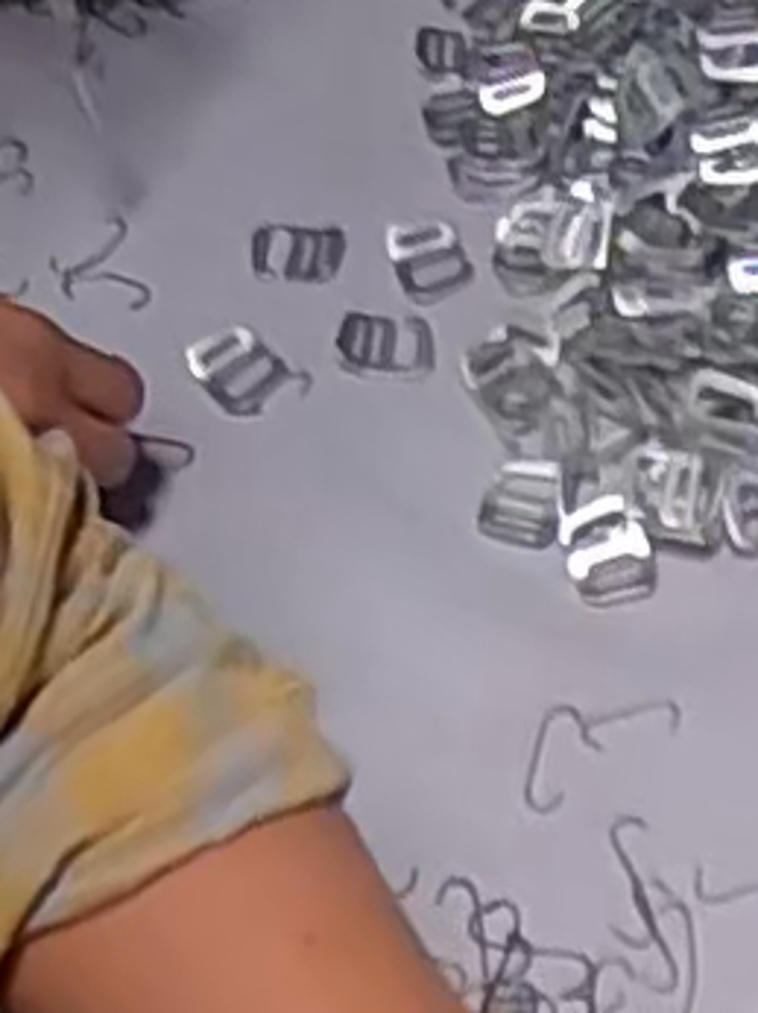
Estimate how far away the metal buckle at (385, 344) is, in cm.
64.3
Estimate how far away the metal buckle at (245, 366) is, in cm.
64.0
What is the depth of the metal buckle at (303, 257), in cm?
66.9
